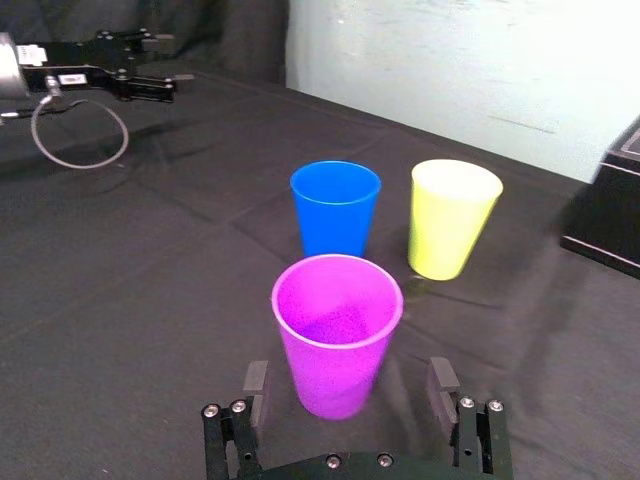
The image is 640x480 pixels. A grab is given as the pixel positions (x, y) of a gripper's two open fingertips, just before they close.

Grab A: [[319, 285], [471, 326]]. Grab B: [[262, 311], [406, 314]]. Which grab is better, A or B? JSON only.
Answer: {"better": "B", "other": "slips"}

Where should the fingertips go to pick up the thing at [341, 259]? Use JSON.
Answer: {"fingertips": [[255, 328], [415, 339]]}

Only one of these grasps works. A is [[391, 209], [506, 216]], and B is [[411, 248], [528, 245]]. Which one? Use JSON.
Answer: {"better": "A", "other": "slips"}

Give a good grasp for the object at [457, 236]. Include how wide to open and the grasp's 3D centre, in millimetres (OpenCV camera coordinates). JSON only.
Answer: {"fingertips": [[394, 198], [505, 222]], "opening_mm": 85, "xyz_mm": [97, -28, 306]}

